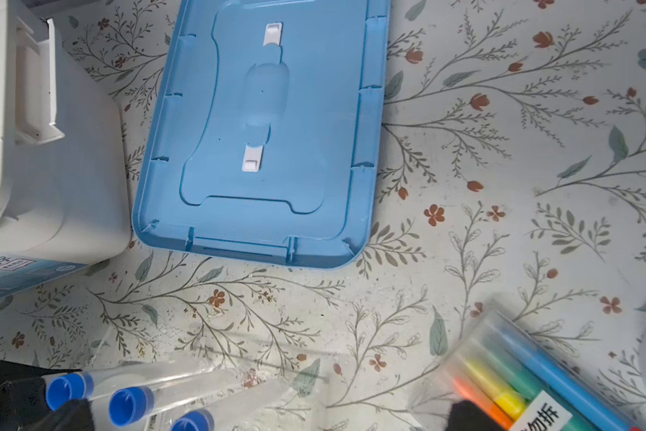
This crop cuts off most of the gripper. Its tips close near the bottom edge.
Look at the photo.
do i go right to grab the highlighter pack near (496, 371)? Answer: yes
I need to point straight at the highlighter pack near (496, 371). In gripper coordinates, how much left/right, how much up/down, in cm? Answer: Shift 16.2 cm right and 12.1 cm down.
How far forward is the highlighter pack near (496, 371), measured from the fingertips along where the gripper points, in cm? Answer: Something like 11.8 cm.
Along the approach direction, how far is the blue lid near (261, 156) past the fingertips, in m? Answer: About 0.292 m.
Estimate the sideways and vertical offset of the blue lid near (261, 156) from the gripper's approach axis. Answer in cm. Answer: Move 0.4 cm left and 3.2 cm down.
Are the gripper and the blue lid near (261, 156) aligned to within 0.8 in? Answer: no
